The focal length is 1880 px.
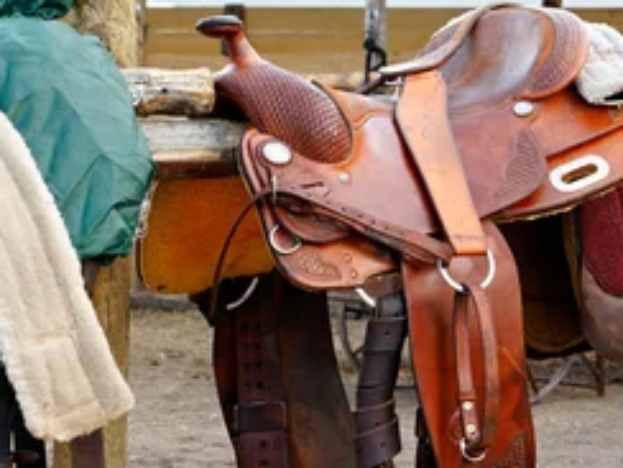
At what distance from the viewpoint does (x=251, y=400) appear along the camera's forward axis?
9.52ft

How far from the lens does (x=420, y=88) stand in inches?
108

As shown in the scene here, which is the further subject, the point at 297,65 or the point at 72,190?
the point at 297,65

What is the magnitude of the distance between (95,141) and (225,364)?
24.7 inches

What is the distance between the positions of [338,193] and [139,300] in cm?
966

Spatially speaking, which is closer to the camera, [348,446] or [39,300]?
[39,300]

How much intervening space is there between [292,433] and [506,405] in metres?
0.48

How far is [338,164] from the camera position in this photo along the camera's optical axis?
260cm

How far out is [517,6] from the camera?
2895 millimetres

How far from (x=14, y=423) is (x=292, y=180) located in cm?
49

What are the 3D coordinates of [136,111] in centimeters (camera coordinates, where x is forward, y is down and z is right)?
(267, -17, -25)

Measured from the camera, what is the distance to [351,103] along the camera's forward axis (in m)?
2.71

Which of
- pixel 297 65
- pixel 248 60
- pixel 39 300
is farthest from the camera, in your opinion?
pixel 297 65

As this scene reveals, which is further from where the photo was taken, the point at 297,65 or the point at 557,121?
the point at 297,65

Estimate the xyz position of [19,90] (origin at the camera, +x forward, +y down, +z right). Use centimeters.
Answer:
(247, -19, -38)

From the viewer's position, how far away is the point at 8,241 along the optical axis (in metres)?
2.27

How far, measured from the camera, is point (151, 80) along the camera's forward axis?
270 cm

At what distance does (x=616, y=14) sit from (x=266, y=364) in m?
11.6

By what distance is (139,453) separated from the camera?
24.7 feet

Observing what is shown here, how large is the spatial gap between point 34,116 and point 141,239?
53 cm

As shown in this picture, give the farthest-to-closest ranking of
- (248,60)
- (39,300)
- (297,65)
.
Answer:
(297,65), (248,60), (39,300)

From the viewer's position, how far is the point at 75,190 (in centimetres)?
240

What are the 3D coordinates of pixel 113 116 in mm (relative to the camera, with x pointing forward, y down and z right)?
(2478, -154, -259)
